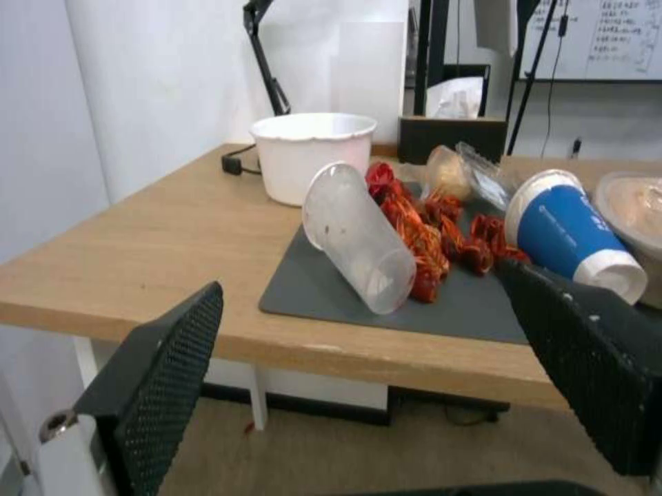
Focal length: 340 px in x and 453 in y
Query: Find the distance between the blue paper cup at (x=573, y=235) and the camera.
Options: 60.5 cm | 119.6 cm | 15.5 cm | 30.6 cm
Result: 30.6 cm
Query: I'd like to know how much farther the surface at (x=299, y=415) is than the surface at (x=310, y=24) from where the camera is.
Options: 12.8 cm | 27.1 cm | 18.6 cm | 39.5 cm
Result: 39.5 cm
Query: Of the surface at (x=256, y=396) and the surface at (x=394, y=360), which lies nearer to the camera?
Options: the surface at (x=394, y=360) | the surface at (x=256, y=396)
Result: the surface at (x=394, y=360)
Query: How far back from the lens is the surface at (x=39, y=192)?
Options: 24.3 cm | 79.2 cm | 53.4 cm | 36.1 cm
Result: 79.2 cm
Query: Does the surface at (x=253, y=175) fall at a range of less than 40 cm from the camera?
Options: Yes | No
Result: No
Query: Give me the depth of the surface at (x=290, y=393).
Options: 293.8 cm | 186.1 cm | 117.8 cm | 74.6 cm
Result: 117.8 cm
